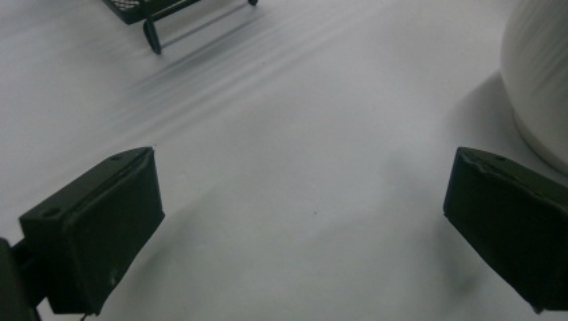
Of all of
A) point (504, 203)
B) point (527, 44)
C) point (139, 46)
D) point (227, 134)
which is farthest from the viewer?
point (139, 46)

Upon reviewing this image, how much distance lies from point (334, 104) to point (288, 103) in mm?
22

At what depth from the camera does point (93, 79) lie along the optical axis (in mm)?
144

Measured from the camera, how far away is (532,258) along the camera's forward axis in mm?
64

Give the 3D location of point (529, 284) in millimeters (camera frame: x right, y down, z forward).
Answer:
(55, 28, 65)

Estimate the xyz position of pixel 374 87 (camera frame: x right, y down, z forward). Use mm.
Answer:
(45, -36, 144)

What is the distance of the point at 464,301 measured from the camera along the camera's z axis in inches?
3.92

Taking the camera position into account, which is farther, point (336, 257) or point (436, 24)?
point (436, 24)

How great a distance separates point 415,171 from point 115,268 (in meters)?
0.11

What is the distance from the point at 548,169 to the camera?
123 mm

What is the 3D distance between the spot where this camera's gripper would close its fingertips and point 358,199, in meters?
0.03

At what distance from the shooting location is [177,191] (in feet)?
0.38

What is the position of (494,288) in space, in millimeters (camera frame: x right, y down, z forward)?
(74, 45, 101)

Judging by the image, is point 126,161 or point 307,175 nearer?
point 126,161

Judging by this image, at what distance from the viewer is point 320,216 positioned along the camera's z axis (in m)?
0.11

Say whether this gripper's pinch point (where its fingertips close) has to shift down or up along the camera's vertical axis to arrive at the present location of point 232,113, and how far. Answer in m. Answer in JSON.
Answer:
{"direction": "up", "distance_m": 0.024}

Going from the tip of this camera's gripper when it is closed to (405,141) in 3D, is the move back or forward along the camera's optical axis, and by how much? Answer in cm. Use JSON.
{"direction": "forward", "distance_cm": 1.8}

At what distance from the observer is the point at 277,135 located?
130 millimetres

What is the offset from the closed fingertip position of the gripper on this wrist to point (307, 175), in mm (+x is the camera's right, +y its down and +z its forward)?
(0, 4, 9)

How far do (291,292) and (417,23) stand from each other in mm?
159

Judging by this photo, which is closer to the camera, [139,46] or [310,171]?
[310,171]

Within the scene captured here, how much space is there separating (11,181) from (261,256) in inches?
4.22

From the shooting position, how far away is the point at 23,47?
0.15 metres

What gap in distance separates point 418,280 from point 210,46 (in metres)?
0.14

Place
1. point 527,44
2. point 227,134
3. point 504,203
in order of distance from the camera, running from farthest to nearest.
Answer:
point 227,134 > point 527,44 > point 504,203

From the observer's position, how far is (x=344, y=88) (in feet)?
0.47

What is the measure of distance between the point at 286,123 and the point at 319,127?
0.01m
